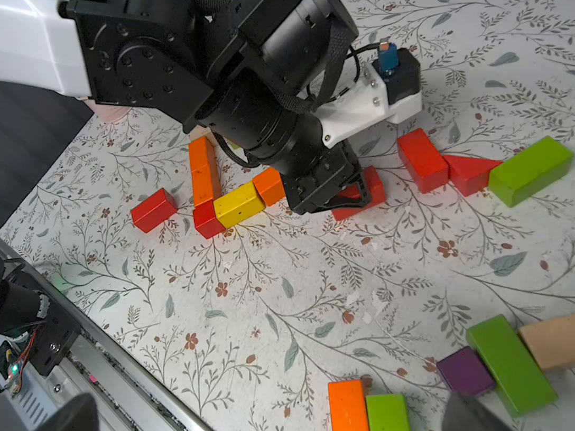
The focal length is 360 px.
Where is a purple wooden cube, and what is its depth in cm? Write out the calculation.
Location: (465, 371)
Endpoints: (448, 386), (484, 364)
Apparent size = sqrt((484 - 448)^2 + (386 - 364)^2) = 42 px
Physical size ≈ 3.2 cm
Distance from the camera = focal length * physical size / apparent size = 360 * 3.2 / 42 = 27.4 cm
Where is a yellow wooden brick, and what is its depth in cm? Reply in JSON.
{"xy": [238, 204], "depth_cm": 44.3}
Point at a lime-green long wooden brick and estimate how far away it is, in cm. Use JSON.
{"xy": [530, 170], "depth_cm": 32.6}
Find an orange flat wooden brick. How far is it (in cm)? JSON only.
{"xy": [350, 424], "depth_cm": 28.5}
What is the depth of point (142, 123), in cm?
67.2
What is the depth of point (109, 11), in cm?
20.2
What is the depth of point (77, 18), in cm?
19.9
